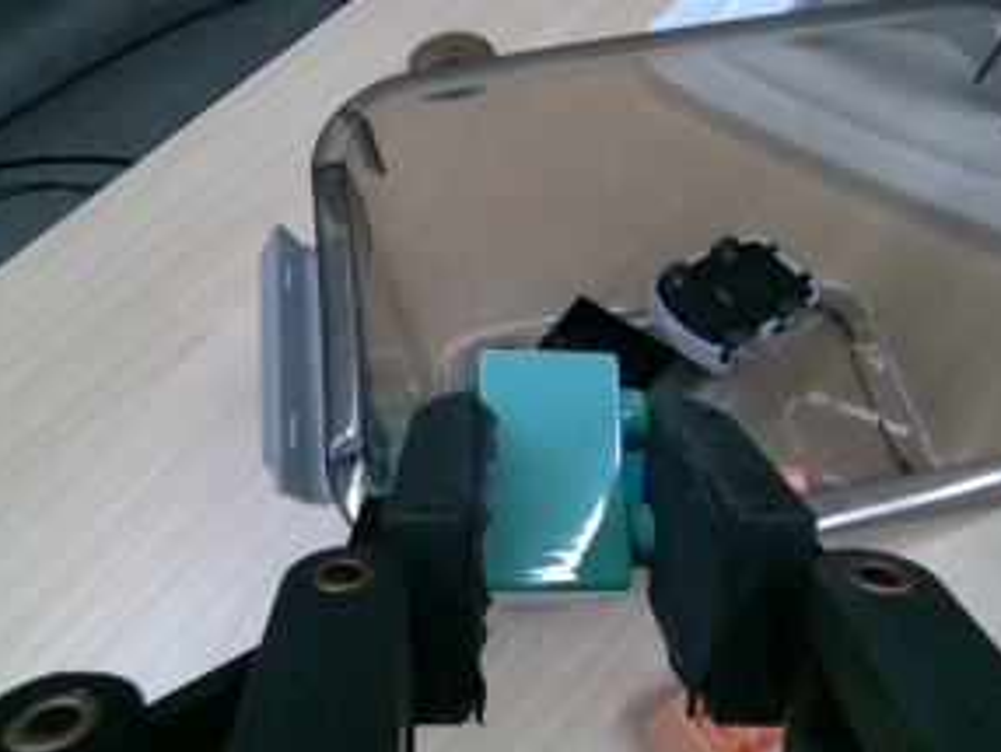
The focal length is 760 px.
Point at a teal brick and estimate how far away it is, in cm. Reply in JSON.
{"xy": [554, 466], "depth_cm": 10.8}
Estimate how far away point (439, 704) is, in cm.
8.0
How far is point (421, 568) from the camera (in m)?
0.077
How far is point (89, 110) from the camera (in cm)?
132.9
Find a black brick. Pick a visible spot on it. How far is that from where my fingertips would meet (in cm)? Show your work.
Where the fingertips would meet: pixel (564, 470), depth ≈ 11.4 cm
Black brick: pixel (600, 334), depth ≈ 31.1 cm
Forward = object depth − fingertip depth = 31.1 − 11.4 = 19.7 cm
Right of the fingertips ≈ 3.1 cm
Down from the fingertips ≈ -4.3 cm
Total distance = √(forward² + right² + down²) = √(19.7² + 3.1² + (-4.3)²) = 20.4 cm
